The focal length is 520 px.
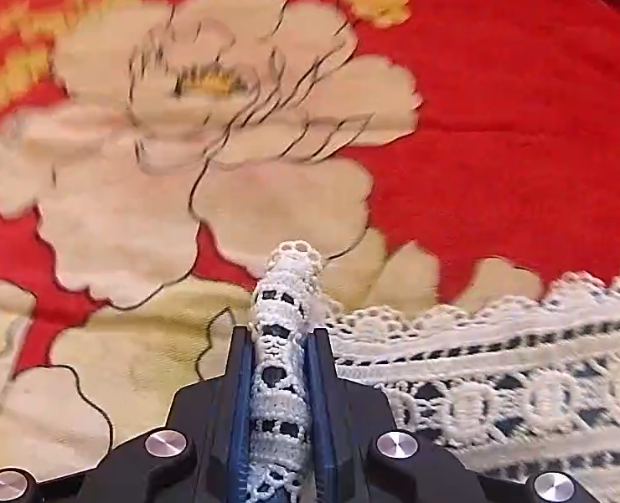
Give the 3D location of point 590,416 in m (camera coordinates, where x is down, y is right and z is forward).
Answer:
(0.042, 0.071, 0.112)

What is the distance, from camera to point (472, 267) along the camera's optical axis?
0.15m

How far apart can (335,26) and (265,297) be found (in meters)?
0.14

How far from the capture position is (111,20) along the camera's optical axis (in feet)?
0.68

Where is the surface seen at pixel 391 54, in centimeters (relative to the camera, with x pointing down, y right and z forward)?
(-7.9, 3.4, 19.6)

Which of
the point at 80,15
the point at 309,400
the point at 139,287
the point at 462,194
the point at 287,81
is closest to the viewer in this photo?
the point at 309,400

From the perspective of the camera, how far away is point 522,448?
109 millimetres

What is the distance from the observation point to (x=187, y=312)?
0.450ft

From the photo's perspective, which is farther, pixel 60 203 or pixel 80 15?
pixel 80 15

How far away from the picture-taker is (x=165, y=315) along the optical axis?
0.447 ft

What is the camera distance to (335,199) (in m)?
0.16

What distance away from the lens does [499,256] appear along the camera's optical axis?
0.15 meters

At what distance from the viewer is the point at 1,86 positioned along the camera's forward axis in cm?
18.7

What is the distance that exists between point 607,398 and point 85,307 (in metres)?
0.14

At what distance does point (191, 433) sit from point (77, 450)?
0.05m

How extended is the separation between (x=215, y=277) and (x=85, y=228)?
1.83 inches

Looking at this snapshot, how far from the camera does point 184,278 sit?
143 mm

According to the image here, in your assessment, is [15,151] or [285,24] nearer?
[15,151]

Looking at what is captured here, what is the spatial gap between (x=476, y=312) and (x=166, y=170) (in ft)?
0.35

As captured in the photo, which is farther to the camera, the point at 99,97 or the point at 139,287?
the point at 99,97

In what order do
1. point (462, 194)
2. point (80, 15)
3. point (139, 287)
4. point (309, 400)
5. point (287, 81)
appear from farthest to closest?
point (80, 15), point (287, 81), point (462, 194), point (139, 287), point (309, 400)

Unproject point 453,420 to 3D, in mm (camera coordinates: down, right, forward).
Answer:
(41, 35, 116)

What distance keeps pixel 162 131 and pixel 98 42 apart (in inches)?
2.81
